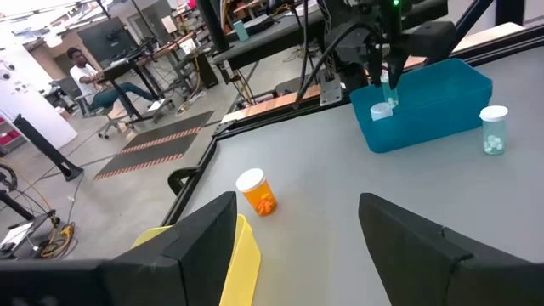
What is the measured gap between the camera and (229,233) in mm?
93

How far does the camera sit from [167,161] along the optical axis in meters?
3.071

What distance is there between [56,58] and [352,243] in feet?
18.946

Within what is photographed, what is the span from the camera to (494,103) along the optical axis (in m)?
0.444

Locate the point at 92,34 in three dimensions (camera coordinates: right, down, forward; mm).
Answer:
(-2276, -1516, 3398)

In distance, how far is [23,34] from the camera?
13.525 ft

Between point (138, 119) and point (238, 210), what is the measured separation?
456.2cm

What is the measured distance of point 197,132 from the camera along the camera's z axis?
3.325 meters

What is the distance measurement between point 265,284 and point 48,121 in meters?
5.436

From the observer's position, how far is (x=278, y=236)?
0.414 metres

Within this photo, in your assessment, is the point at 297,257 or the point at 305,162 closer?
the point at 297,257

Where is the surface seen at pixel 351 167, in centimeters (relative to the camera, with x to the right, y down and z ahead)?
(13.0, 1.9, 46.5)

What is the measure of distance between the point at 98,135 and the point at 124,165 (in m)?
2.054

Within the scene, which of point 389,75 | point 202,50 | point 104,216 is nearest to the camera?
point 389,75

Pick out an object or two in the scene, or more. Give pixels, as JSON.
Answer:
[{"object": "person", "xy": [85, 72]}]

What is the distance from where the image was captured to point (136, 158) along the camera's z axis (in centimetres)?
350.8

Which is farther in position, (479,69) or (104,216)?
(104,216)

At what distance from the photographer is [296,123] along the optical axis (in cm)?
66.0
